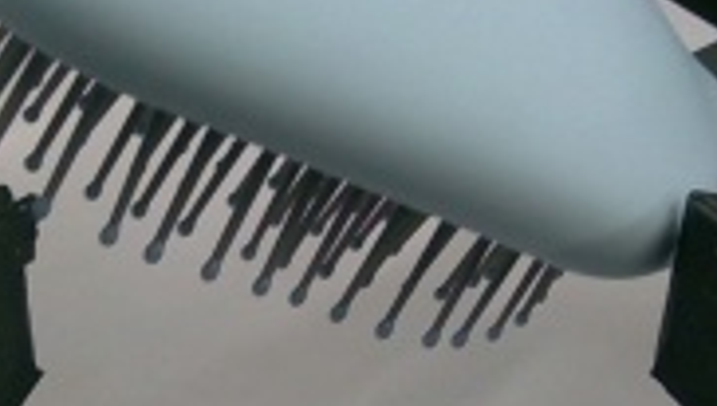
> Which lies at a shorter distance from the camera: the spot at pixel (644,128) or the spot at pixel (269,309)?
spot at pixel (644,128)
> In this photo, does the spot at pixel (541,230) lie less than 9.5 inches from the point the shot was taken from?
yes
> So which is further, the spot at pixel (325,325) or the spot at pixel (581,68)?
spot at pixel (325,325)
